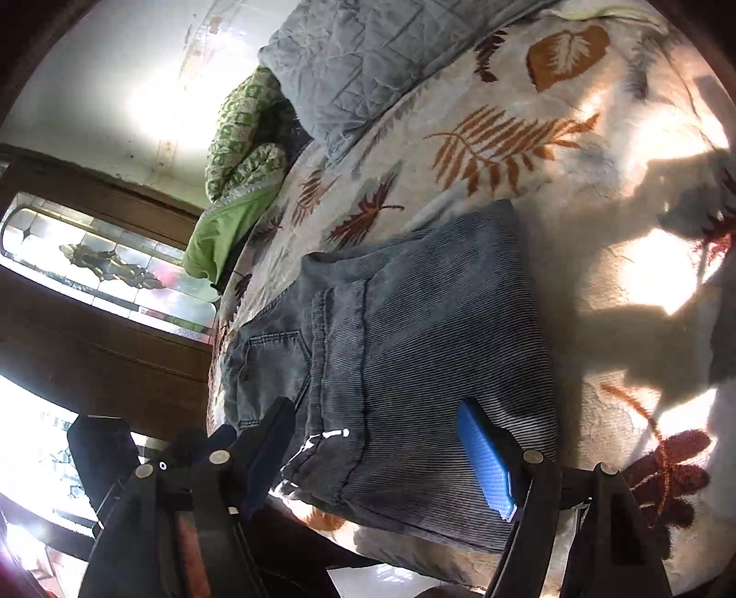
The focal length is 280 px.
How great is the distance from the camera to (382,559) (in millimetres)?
172

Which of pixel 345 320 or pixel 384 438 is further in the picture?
pixel 345 320

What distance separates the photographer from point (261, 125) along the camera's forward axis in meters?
0.544

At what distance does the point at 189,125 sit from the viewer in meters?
0.713

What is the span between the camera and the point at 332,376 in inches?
8.30

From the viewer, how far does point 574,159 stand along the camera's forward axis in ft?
0.393

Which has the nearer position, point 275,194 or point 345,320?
point 345,320

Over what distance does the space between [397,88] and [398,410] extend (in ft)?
1.448

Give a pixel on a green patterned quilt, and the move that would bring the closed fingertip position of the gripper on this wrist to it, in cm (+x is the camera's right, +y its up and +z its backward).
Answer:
[238,151], offset (-32.8, 45.8, -40.7)

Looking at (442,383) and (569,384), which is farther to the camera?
(442,383)

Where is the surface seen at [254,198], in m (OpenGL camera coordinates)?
(-0.277, 0.293, -0.568)

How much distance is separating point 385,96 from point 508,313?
1.347 ft

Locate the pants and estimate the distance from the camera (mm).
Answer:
(414,331), 164 mm

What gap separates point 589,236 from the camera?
0.368 feet

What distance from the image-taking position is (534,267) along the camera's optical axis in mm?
136

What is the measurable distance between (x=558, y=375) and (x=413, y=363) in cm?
8.0

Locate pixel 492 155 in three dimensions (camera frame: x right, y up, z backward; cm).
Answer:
(9.7, 13.7, -18.5)

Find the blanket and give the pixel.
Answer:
(652, 272)

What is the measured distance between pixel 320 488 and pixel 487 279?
0.166 metres

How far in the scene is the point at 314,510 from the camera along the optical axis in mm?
228
